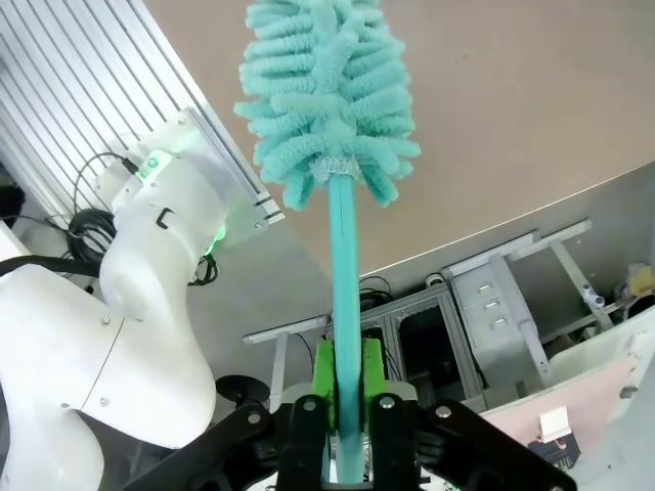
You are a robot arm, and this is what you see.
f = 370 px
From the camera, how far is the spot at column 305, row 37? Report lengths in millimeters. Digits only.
128

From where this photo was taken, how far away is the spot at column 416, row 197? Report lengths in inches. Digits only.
17.0

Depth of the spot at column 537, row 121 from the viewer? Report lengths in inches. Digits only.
13.7

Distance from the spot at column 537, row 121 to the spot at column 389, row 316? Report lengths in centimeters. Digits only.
162.2

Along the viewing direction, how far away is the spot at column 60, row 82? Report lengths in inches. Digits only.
18.5

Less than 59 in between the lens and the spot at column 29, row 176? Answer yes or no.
yes

